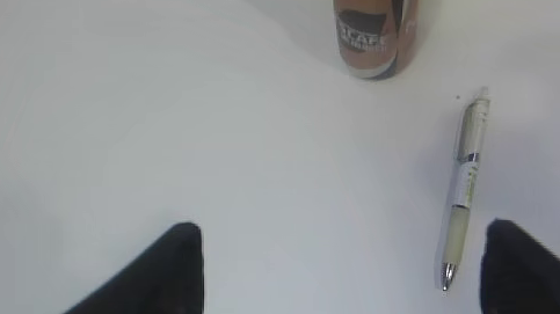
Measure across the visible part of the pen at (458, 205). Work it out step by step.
Actual size ≈ 14.6 cm
Endpoints: (443, 290), (480, 90)
Apparent size = sqrt((480 - 443)^2 + (290 - 90)^2) = 203 px
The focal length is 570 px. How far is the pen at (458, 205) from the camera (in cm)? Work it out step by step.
Distance = focal length * actual size / apparent size = 570 * 14.6 / 203 = 41.0 cm
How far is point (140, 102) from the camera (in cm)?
44.0
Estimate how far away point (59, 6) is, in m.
0.486
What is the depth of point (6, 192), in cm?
41.6
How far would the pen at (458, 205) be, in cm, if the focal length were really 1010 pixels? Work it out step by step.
Distance = focal length * actual size / apparent size = 1010 * 14.6 / 203 = 72.6 cm
